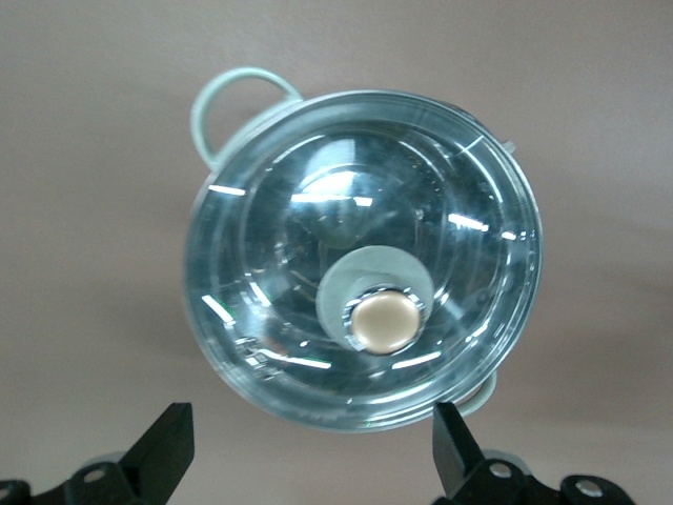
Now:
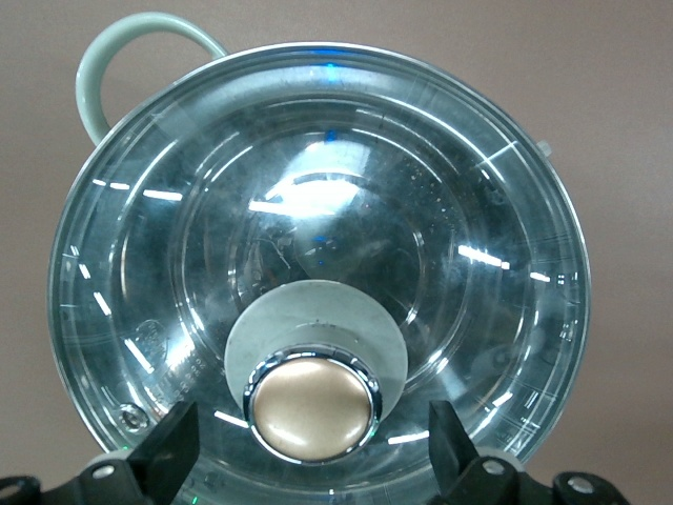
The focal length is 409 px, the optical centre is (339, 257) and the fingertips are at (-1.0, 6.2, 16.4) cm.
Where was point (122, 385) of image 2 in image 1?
[234, 327]
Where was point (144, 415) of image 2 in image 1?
[260, 343]
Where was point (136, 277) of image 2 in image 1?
[225, 254]
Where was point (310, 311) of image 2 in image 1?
[374, 265]
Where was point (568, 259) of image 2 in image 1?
[527, 221]
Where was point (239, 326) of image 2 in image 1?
[328, 279]
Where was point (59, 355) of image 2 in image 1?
[192, 309]
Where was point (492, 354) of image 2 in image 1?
[477, 294]
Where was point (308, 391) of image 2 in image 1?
[385, 311]
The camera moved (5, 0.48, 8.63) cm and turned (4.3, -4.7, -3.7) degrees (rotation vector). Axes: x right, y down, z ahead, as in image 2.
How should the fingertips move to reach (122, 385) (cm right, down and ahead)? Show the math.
Same point in image 1: (234, 327)
Lens distortion: small
Corrected for the turn = (234, 327) rotated by (-4.3, 4.7, 3.7) degrees = (263, 352)
Shift in x = 263 - 122 = 141 px
Pixels from centre = 263 - 339 = -76 px
Depth = (focal length · move right - pixels from centre · move ahead) / shift = (409 · 5 - (-76) · 8.63) / 141 = (2045 - (-655.88)) / 141 = 2700.88 / 141 = 19.2 cm
Right of the camera ≈ -10.4 cm
Down from the camera ≈ 6.1 cm
From the fingertips = (right, down, depth) - fingertips = (-10.4, 6.1, 19.2) - (-1.0, 6.2, 16.4) = (-9.4, -0.1, 2.8) cm
Would closing now pinch that exact spot? no
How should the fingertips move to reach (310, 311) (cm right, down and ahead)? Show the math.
Same point in image 1: (374, 265)
Lens distortion: small
Corrected for the turn = (374, 265) rotated by (-4.3, 4.7, 3.7) degrees = (407, 299)
Shift in x = 407 - 310 = 97 px
Pixels from centre = 407 - 339 = 68 px
Depth = (focal length · move right - pixels from centre · move ahead) / shift = (409 · 5 - 68 · 8.63) / 97 = (2045 - 586.84) / 97 = 1458.16 / 97 = 15.0 cm
Right of the camera = (x - centre x) · depth / focal length = (310 - 339) · 15.0 / 409 = -1.1 cm
Down from the camera = (y - centre y) · depth / focal length = (311 - 257) · 15.0 / 409 = 2.0 cm
From the fingertips = (right, down, depth) - fingertips = (-1.1, 2.0, 15.0) - (-1.0, 6.2, 16.4) = (-0.1, -4.2, -1.4) cm
Would closing now pinch that exact spot? no
